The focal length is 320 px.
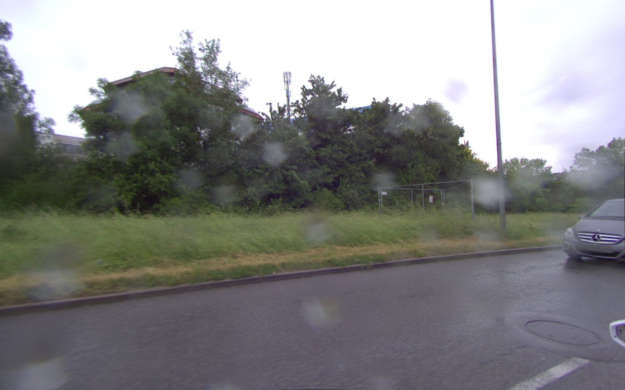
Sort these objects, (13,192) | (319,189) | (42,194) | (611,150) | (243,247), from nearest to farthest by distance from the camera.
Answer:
(243,247), (13,192), (42,194), (319,189), (611,150)

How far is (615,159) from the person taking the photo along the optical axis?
155 ft

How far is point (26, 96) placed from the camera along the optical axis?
1952cm

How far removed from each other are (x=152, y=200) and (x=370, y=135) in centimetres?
1713

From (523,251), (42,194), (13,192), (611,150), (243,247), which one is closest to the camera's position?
(243,247)

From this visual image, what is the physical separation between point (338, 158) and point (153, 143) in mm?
12104

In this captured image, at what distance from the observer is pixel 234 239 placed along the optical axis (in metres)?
6.78

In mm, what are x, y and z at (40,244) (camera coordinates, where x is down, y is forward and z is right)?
(772, 5492, -4707)

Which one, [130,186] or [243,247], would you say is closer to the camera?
[243,247]

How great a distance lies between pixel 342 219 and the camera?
9246 mm

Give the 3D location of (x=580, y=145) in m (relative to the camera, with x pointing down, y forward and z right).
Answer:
(-8.37, 53.47, 44.29)

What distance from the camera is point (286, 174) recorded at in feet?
67.3

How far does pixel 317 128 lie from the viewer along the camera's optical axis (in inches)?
1000

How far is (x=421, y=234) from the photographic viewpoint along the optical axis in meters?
9.17

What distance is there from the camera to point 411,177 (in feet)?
81.7

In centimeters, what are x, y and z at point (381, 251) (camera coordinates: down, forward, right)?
(116, 720, 150)

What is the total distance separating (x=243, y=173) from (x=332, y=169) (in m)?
6.62

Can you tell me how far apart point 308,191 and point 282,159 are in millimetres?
2981

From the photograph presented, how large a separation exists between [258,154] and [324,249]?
1638 centimetres

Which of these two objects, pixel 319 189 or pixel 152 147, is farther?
pixel 319 189

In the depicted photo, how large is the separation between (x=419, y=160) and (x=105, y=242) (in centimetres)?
2635

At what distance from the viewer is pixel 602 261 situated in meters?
7.90
